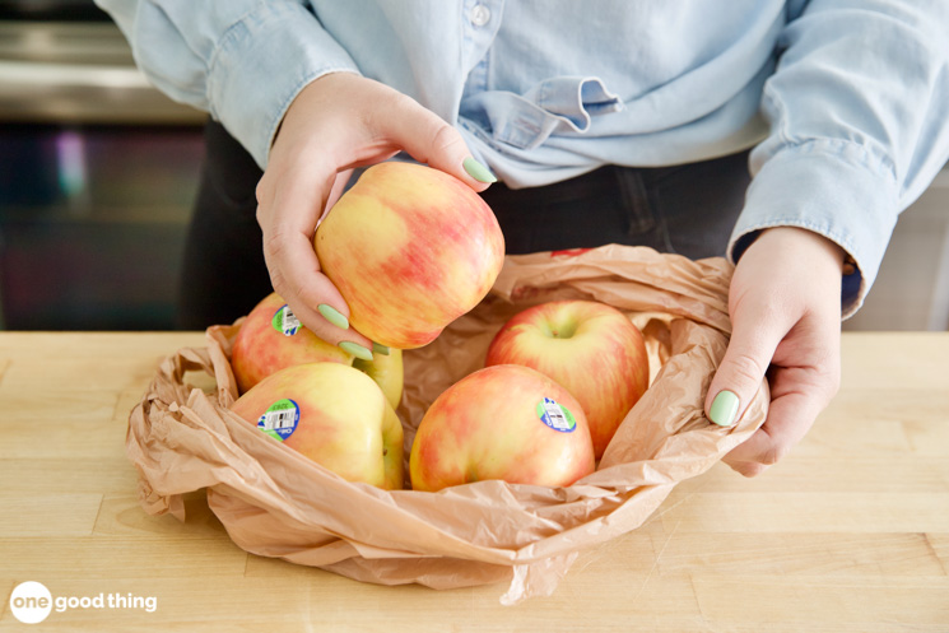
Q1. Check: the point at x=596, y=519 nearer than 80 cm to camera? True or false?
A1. True

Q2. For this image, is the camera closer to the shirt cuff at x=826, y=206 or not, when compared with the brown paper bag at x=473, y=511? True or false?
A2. False

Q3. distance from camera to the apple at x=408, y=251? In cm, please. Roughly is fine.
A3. 56 cm

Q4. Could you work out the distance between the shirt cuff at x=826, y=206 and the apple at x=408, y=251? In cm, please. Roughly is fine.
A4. 21 cm

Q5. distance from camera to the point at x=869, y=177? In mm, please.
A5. 624 mm

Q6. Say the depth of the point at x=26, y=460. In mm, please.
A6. 611 mm

